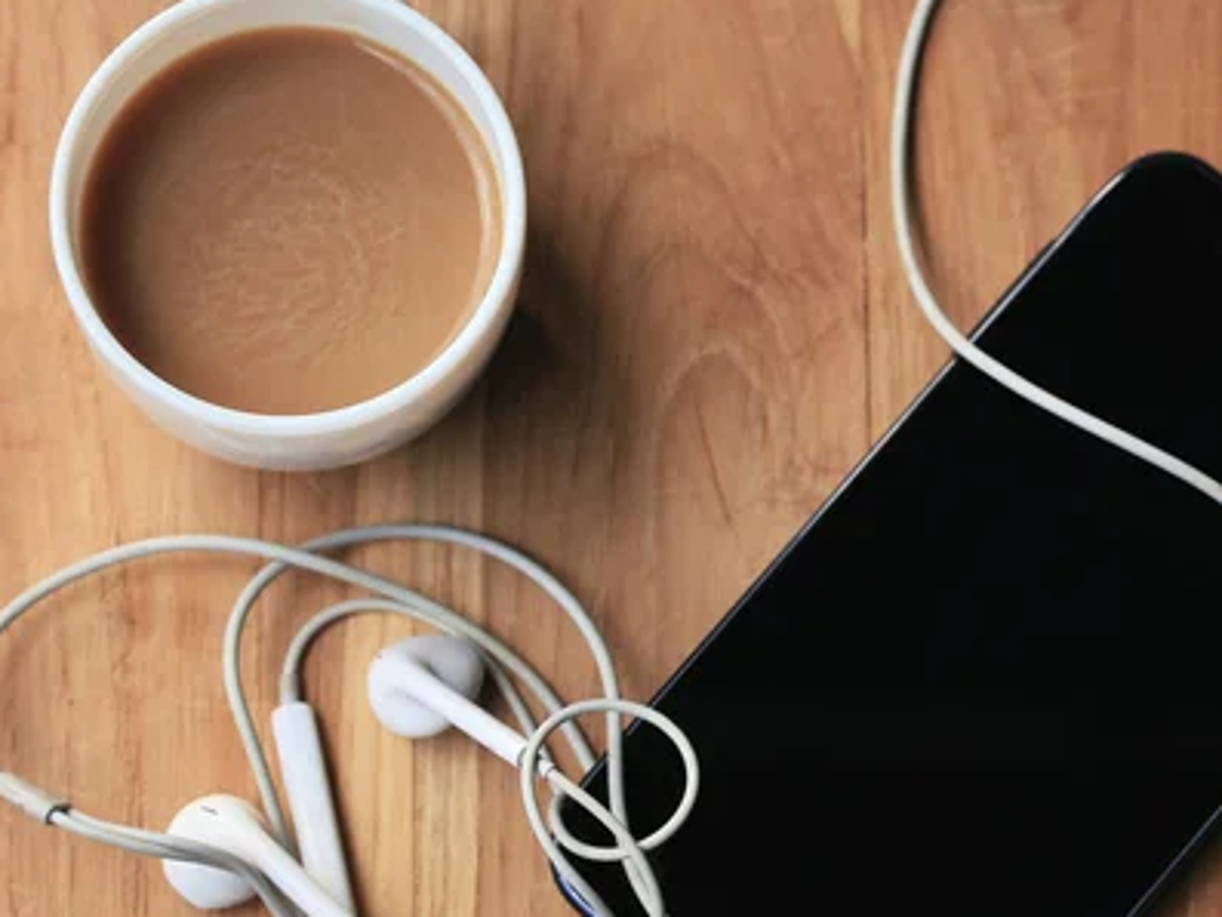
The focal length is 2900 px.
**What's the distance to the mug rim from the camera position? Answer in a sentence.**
Measured from the camera, the mug rim is 41.4 cm away.

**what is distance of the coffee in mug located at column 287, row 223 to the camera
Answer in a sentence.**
Relative to the camera, the coffee in mug located at column 287, row 223 sits at a depth of 42.5 cm.

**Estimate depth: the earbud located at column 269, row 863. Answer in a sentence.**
The earbud located at column 269, row 863 is at a depth of 44.6 cm.

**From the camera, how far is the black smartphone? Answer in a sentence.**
The black smartphone lies at roughly 46.5 cm from the camera.

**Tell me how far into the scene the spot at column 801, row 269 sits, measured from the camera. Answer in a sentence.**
In this image, the depth of the spot at column 801, row 269 is roughly 47.2 cm.

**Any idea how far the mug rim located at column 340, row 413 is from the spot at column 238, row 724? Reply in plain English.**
Straight-line distance, the mug rim located at column 340, row 413 to the spot at column 238, row 724: 6.9 cm.

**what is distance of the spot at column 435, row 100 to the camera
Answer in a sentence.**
Measured from the camera, the spot at column 435, row 100 is 43.0 cm away.

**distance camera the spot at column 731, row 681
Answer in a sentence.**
The z-distance from the camera to the spot at column 731, row 681 is 45.9 cm.

